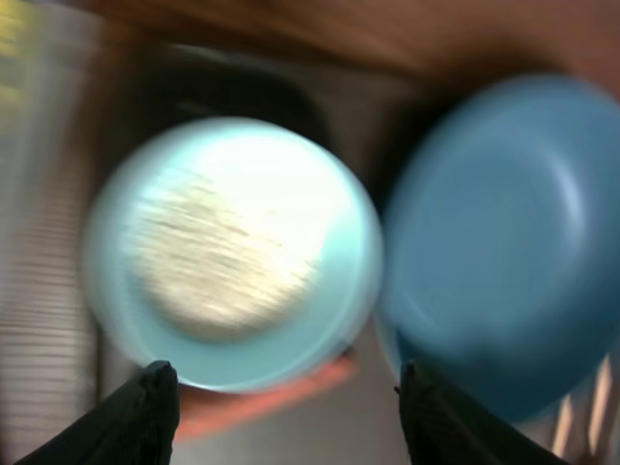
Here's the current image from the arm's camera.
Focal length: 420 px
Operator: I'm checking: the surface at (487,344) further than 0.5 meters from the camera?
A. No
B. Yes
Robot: A
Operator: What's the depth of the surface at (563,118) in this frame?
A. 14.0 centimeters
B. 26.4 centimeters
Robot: B
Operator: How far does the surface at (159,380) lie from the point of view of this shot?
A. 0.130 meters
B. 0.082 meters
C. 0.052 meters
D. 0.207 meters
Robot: B
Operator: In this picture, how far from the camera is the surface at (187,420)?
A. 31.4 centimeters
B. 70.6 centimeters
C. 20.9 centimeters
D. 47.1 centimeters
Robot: C
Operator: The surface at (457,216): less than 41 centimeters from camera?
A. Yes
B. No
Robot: A
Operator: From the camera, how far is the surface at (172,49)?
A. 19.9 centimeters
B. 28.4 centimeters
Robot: A
